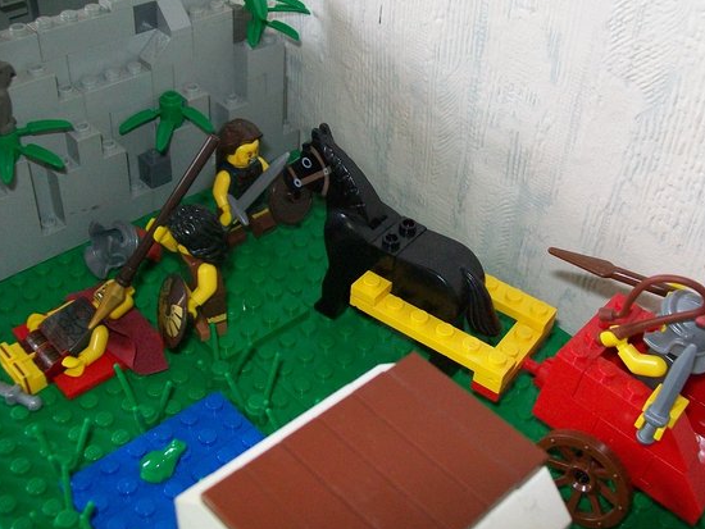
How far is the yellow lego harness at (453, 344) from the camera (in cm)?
23.7
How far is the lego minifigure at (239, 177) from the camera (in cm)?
27.8
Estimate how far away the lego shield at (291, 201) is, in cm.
28.0
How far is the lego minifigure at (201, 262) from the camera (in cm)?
24.1
